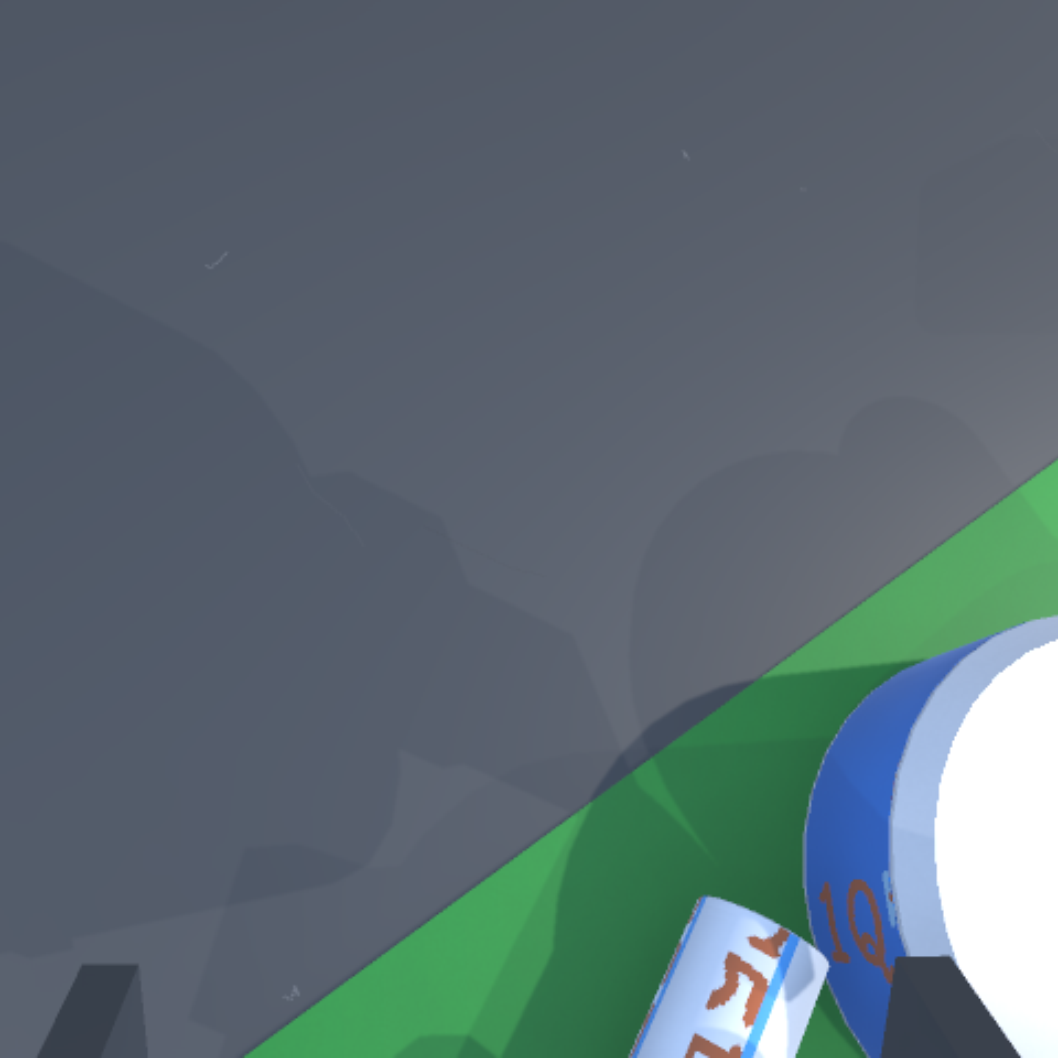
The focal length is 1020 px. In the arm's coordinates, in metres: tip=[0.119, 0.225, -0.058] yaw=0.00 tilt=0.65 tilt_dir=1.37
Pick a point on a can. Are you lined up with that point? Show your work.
Can: pixel (1008, 836)
Going straight down, the gripper lands at: (480, 1002)
Error right in the image ≈ 0.069 m
Error up in the image ≈ 0.022 m
Image right, in the arm's axes = (cos(yaw), sin(yaw)) = (cos(0.00), sin(0.00)) = (1.000, 0.000)
Image up, in the arm's axes = (-sin(yaw), cos(yaw)) = (0.000, 1.000)
Move = error right × image right + error up × image up = 0.069 × (1.000, 0.000) + 0.022 × (0.000, 1.000) = (0.069, 0.022) m
New position = tip + move = (0.119, 0.225) + (0.069, 0.022) = (0.188, 0.247) m
Length of the move = √(0.069² + 0.022²) = 0.072 m
Lined up (within 0.02 m)? 0.072 ≥ 0.02, so no
